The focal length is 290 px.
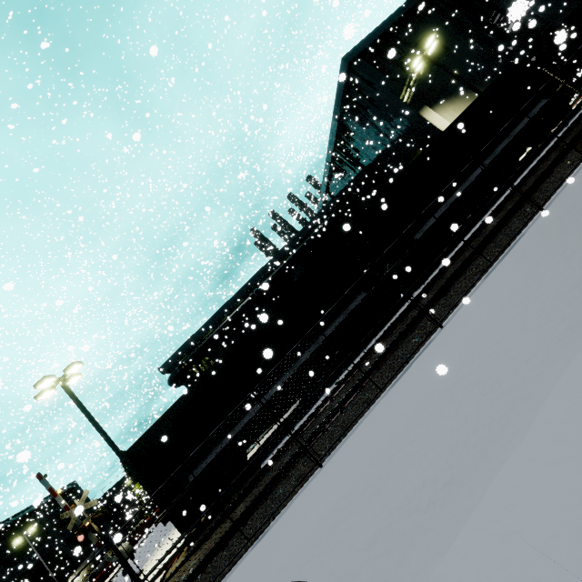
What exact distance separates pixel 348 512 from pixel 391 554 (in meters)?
0.88

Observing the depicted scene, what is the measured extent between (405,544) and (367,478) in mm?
1078

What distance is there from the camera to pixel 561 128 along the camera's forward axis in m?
14.2

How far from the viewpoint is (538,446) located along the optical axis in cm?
230

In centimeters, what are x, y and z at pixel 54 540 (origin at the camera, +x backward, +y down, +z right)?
(-4197, 3600, -3417)

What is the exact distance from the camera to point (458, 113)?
23641 mm

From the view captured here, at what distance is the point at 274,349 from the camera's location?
39.8 ft

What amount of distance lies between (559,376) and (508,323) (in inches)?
54.1

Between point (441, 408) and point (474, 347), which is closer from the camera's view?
point (441, 408)

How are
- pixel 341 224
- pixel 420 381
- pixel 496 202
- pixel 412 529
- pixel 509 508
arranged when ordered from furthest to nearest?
1. pixel 341 224
2. pixel 496 202
3. pixel 420 381
4. pixel 412 529
5. pixel 509 508

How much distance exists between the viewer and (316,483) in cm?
582

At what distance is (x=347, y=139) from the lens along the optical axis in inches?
1266

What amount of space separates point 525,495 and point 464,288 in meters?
6.23

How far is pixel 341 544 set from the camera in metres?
3.85

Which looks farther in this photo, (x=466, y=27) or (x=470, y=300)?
(x=466, y=27)

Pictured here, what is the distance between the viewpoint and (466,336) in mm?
5293

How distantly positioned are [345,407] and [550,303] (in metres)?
4.88

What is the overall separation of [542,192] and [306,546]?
10352mm

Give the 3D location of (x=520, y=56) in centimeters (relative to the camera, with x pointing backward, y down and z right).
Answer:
(-2416, -1944, 1906)

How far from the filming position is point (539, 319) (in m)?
4.24

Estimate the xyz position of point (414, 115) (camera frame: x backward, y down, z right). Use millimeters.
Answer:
(-23594, -14193, 9990)

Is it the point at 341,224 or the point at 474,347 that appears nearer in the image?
the point at 474,347

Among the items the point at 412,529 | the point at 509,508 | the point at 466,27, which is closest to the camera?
the point at 509,508
